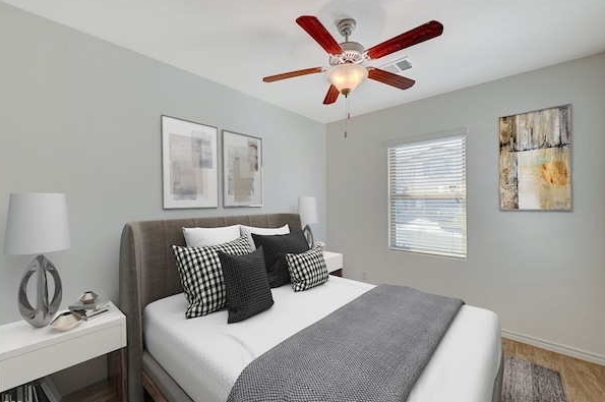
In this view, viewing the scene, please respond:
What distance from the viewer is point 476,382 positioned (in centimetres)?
108

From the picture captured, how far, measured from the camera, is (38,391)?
4.68ft

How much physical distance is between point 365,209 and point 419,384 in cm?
273

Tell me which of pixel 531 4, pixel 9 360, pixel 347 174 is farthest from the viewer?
pixel 347 174

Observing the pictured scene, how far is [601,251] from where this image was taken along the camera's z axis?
2256 mm

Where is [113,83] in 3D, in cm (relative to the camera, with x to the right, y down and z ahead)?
(-143, -88, 196)

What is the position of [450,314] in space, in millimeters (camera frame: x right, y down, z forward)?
(907, 699, 1621)

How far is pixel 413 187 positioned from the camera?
3.33m

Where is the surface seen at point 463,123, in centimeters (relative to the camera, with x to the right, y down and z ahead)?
(175, -84, 290)

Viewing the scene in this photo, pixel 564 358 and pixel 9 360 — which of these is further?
pixel 564 358

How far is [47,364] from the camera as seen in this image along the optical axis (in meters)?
1.32

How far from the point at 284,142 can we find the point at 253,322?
2.36 meters

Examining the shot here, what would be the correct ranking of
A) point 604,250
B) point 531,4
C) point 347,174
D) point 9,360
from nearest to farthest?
point 9,360 → point 531,4 → point 604,250 → point 347,174

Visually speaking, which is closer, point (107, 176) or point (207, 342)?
point (207, 342)

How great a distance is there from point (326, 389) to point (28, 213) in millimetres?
1700

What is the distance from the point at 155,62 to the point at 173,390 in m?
2.39

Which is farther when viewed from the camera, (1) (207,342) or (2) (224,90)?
(2) (224,90)

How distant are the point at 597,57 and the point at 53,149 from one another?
423cm

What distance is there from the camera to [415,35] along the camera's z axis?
1.39m

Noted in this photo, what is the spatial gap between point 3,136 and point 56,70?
1.78 ft

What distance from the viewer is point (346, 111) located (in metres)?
3.59

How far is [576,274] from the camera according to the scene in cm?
235

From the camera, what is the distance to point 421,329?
1434mm
